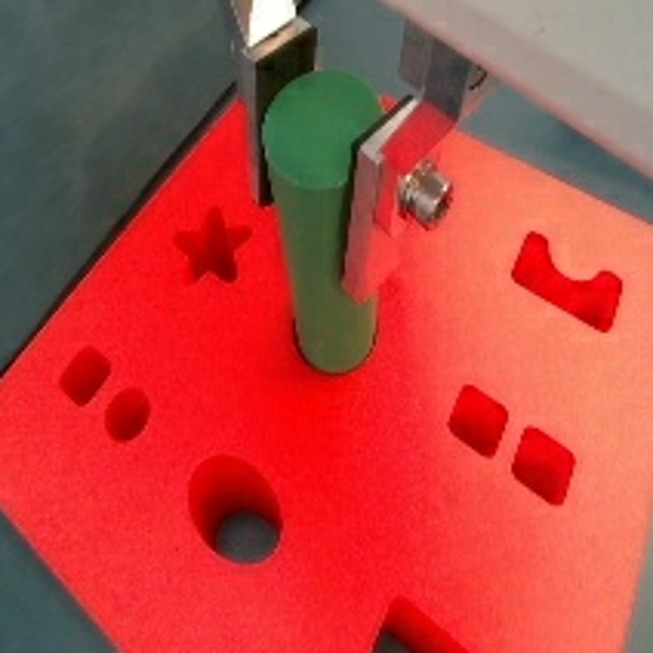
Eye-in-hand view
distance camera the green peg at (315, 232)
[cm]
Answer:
The camera is 13.1 cm from the green peg at (315, 232).
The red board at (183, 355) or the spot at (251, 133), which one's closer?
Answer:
The nearer one is the spot at (251, 133).
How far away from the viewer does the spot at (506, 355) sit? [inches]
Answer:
Approximately 7.8 in.
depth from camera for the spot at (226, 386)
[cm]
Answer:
That's 19.2 cm.
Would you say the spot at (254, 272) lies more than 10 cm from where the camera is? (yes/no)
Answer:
yes
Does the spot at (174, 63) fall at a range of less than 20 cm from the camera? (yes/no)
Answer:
no
